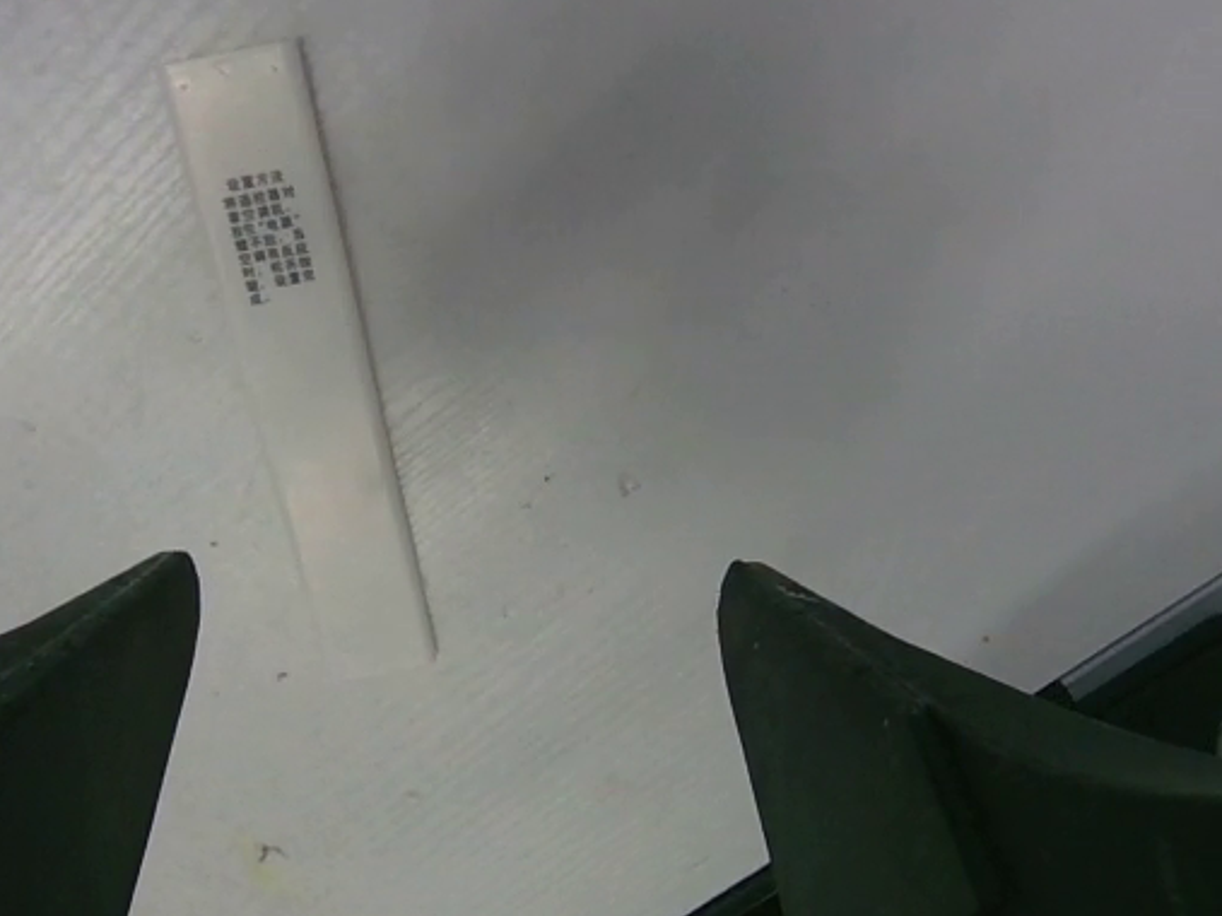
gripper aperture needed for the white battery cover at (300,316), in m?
Somewhere near 0.028 meters.

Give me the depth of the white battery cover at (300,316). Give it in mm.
Around 208 millimeters.

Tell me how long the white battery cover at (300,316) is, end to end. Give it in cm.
I make the white battery cover at (300,316) about 14.9 centimeters.

